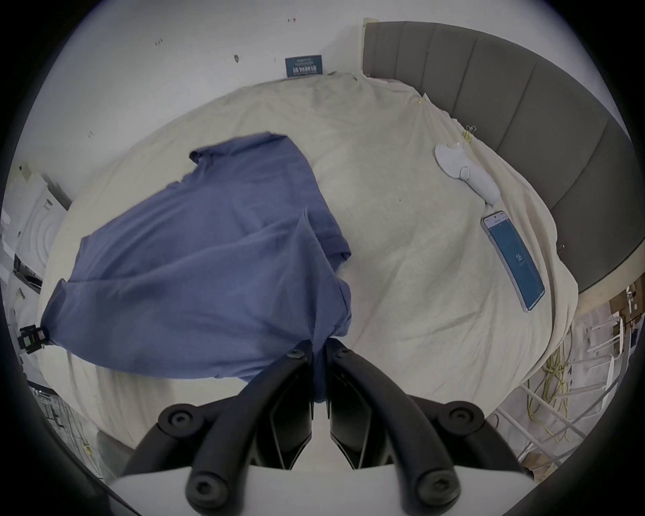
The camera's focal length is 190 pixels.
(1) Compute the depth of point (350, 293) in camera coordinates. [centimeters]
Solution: 17.9
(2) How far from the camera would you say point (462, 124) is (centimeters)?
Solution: 29.8
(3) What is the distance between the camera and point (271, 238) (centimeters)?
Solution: 19.6
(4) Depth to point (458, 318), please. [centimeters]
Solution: 16.1
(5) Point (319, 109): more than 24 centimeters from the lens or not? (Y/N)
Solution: Y
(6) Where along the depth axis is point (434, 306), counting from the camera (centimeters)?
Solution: 17.0
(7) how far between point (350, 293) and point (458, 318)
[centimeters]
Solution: 12.1
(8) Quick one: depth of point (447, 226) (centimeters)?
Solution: 20.8
